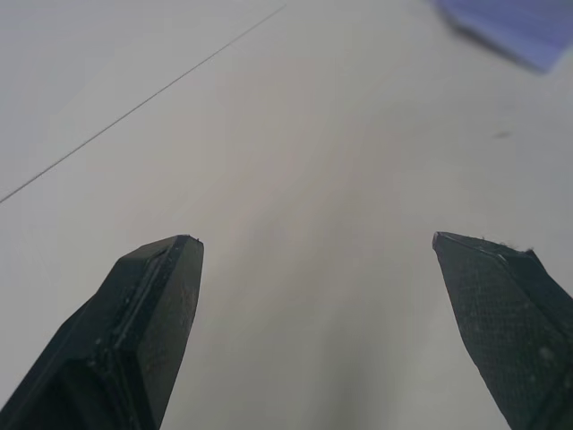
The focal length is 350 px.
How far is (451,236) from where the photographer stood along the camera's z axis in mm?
91

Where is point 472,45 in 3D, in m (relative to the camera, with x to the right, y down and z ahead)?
(0.184, -0.168, 0.347)

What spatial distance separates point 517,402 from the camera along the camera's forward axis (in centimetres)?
6.6

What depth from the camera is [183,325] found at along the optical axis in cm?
8.2

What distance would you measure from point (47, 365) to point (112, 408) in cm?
1.3

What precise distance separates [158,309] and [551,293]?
7.2 cm

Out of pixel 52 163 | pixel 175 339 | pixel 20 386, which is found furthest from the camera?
pixel 52 163

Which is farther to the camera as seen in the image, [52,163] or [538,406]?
[52,163]

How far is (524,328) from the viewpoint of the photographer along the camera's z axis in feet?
0.209

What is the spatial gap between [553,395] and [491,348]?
16mm

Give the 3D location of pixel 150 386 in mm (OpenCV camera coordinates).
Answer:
(-25, 31, 63)

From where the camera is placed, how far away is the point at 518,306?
65 millimetres

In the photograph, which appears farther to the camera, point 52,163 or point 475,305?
point 52,163

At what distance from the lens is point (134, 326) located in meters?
0.059

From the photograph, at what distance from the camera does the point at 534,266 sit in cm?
6.9

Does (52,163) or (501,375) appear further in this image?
(52,163)

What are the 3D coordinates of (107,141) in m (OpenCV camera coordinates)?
(-0.131, -0.053, 0.256)

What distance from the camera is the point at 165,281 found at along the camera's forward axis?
2.74 inches

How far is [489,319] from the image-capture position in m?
0.074

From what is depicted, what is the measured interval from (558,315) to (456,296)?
0.031 meters

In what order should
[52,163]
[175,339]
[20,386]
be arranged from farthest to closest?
1. [52,163]
2. [175,339]
3. [20,386]

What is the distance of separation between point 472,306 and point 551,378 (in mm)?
24

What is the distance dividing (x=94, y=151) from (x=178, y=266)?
0.215 metres
